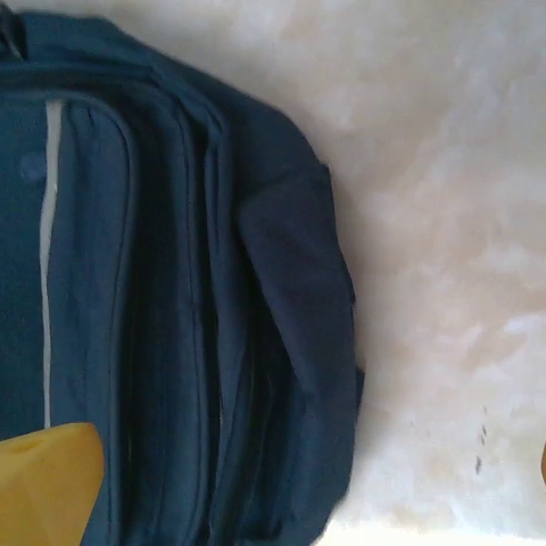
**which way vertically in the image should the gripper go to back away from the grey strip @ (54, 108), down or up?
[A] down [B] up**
A

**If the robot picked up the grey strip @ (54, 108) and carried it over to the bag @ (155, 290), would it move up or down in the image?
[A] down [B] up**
A

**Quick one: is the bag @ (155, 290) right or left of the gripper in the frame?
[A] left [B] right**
A

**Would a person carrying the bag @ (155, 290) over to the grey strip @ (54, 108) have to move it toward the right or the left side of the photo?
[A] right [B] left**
B

